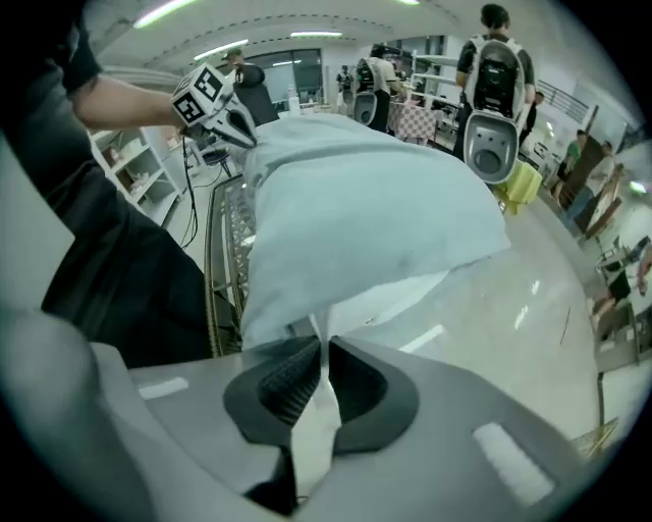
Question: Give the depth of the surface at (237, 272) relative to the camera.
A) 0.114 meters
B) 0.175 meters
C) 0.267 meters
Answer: C) 0.267 meters

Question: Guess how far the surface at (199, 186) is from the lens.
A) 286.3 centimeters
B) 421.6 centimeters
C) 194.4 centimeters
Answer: C) 194.4 centimeters

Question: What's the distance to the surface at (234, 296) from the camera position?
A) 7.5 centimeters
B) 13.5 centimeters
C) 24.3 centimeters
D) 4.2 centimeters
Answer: C) 24.3 centimeters

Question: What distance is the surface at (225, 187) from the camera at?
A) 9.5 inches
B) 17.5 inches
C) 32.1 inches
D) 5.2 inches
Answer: B) 17.5 inches

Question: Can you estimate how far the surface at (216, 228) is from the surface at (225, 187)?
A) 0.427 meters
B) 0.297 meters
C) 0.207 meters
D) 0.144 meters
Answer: C) 0.207 meters

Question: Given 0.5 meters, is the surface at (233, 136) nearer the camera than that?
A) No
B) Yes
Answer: B) Yes

